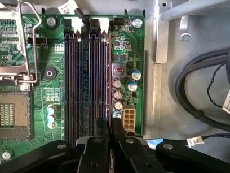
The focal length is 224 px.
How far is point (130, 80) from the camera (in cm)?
18.9
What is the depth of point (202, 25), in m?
0.201
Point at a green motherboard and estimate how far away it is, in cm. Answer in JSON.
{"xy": [54, 91], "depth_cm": 19.2}
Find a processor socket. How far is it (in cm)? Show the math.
Position in the image: (5, 114)
Edges: (6, 92), (6, 138)
Size in pixels = 138 - 92 = 46 px
True size ≈ 4.0 cm
Distance from the camera = focal length · true size / size in pixels = 224 · 4.0 / 46 = 19.5 cm
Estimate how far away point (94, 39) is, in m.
0.180
